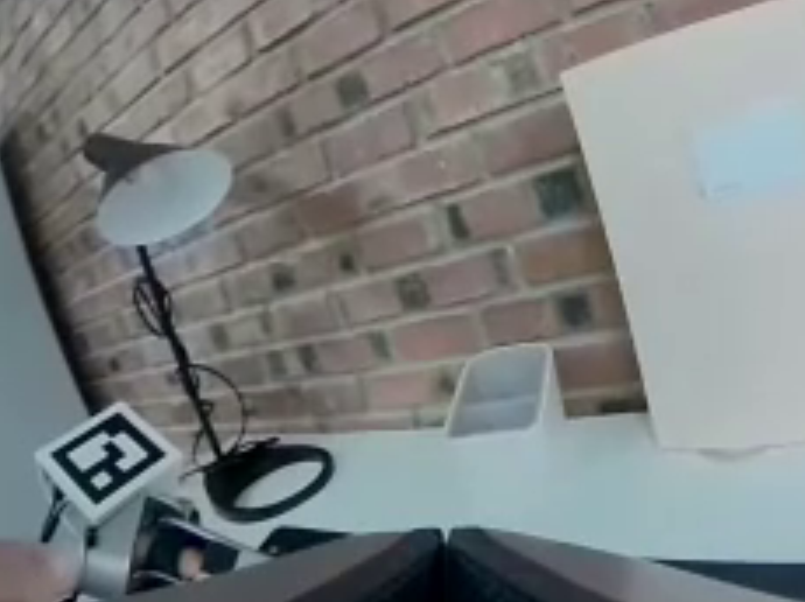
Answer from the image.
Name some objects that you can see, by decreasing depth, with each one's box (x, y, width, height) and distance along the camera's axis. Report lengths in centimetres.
- white plastic container: [444, 343, 120, 95], 53.8 cm
- black desk lamp: [84, 133, 248, 389], 46.4 cm

